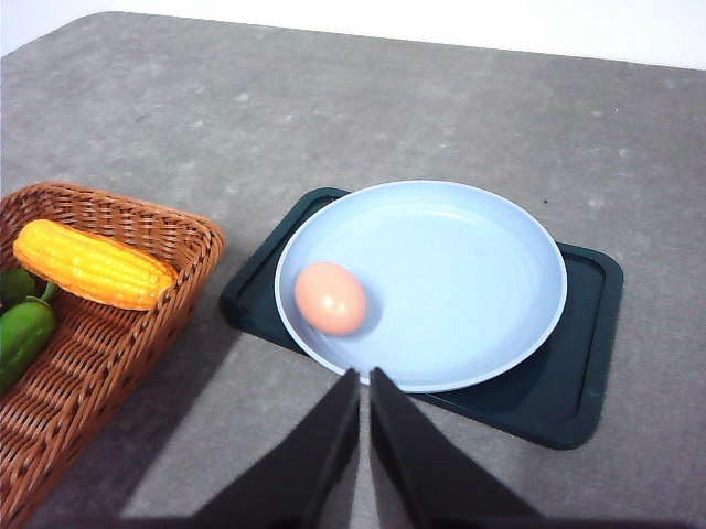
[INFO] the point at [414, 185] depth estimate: 41.6 cm
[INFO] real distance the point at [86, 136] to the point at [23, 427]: 37.6 cm
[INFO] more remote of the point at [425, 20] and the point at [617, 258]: the point at [425, 20]
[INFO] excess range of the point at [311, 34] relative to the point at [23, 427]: 41.8 cm
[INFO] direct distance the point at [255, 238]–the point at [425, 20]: 42.2 cm
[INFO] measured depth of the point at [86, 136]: 57.2 cm
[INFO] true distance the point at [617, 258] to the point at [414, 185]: 16.7 cm
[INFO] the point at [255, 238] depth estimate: 43.0 cm
